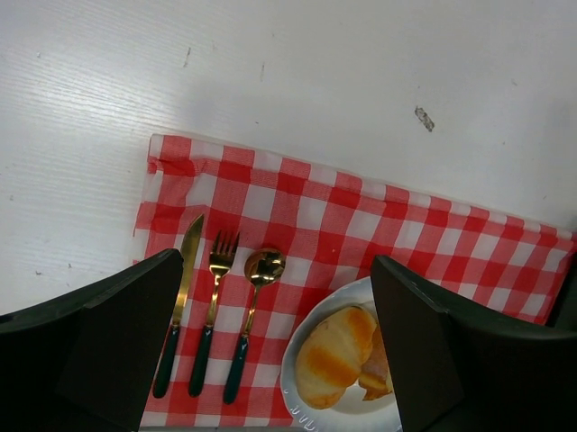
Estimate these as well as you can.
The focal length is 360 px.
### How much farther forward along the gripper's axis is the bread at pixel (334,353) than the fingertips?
Around 0.9 inches.

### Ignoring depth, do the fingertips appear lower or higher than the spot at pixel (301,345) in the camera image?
Higher.

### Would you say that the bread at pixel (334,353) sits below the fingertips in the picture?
Yes.

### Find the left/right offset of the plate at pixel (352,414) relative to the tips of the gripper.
3.1 inches to the right.

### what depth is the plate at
Around 15.8 inches.

